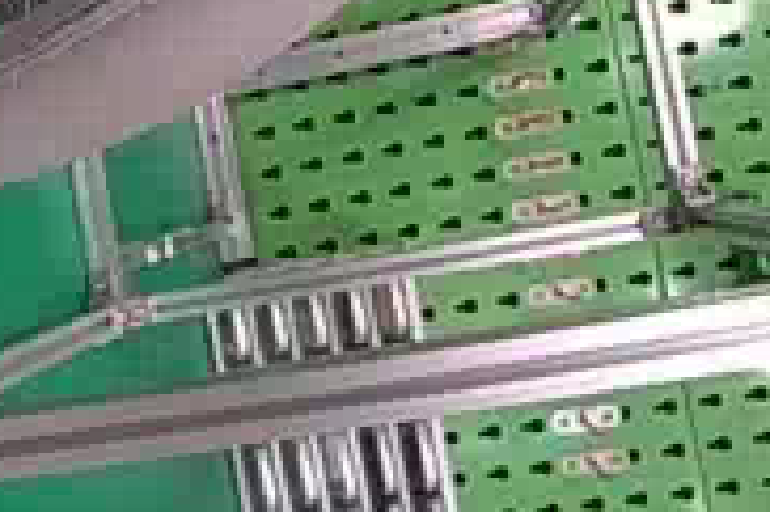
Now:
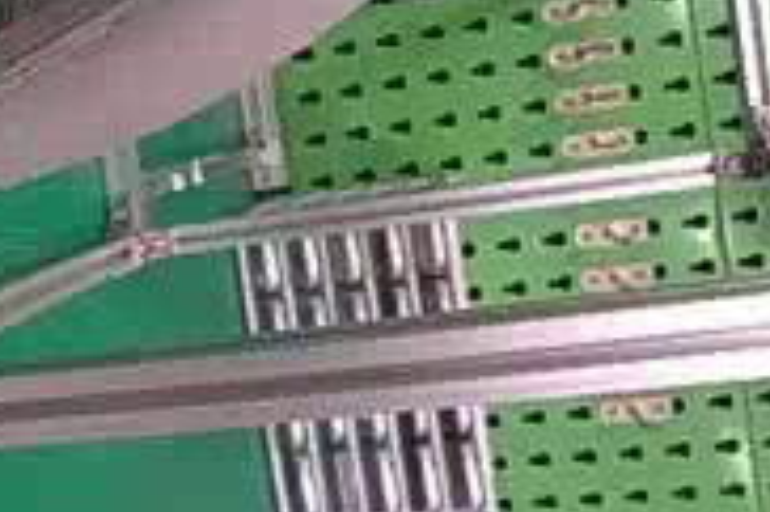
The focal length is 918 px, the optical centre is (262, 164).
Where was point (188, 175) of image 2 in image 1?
[161, 249]
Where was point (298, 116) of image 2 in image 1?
[262, 191]
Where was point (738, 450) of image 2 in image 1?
[693, 496]
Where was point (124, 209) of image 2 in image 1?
[104, 281]
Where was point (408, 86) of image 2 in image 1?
[365, 159]
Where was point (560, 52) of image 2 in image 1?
[505, 124]
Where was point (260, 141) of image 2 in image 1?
[226, 215]
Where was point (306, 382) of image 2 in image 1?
[289, 406]
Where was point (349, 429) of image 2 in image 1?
[320, 492]
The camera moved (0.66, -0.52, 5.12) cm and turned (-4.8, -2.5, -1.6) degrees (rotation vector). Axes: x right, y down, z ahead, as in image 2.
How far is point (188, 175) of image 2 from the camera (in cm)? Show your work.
In image 1: (161, 249)
Lens distortion: small
Without the rotation = (161, 249) rotated by (4.8, 2.5, 1.6) degrees = (200, 169)
Disparity in x = 200 - 188 = 12 px
Pixels from centre = 200 - 262 = -62 px
Depth = (focal length · move right - pixels from centre · move ahead) / disparity = (918 · 0.66 - (-62) · 5.12) / 12 = (605.88 - (-317.44)) / 12 = 923.32 / 12 = 76.9 cm
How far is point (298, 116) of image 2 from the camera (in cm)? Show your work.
In image 1: (262, 191)
Lens distortion: small
Without the rotation = (262, 191) rotated by (4.8, 2.5, 1.6) degrees = (302, 115)
Disparity in x = 302 - 298 = 4 px, too small to triangulate
Depth ≈ 107.3 cm
